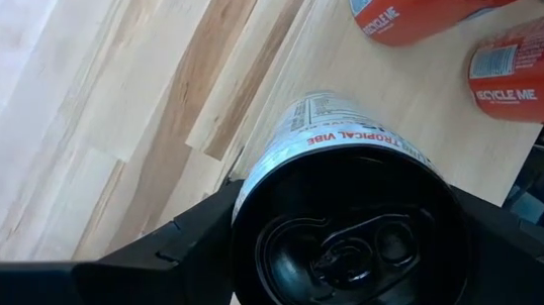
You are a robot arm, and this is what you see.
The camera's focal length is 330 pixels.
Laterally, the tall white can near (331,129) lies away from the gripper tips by 0.4 centimeters to the left.
